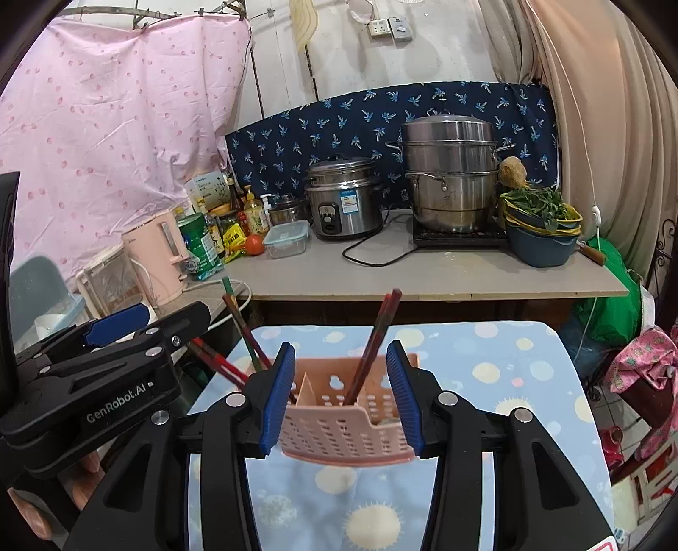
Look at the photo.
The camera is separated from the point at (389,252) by 741 millimetres.
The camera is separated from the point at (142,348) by 72 millimetres.
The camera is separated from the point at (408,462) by 268 millimetres.
